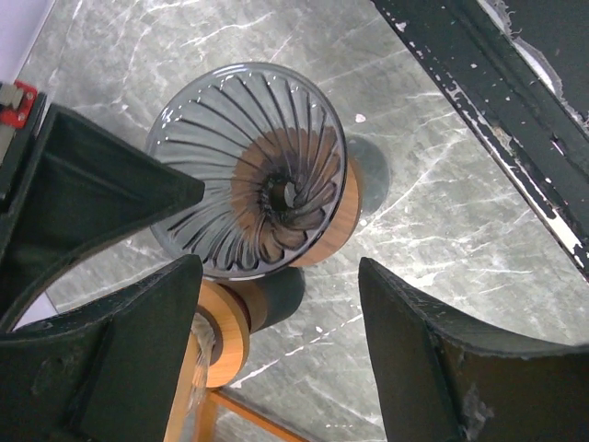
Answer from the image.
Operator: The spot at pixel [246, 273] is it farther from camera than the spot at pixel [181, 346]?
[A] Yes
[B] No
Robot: A
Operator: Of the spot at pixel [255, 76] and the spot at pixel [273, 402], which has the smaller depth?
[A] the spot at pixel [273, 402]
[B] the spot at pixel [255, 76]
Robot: B
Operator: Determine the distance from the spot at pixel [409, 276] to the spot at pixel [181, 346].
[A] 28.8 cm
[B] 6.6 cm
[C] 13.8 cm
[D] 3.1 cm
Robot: A
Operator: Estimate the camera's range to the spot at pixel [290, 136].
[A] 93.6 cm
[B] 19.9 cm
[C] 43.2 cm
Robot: B
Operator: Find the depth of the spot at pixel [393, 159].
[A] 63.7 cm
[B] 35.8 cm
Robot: B
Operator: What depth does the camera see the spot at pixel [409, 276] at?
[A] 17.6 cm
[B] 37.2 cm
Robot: B
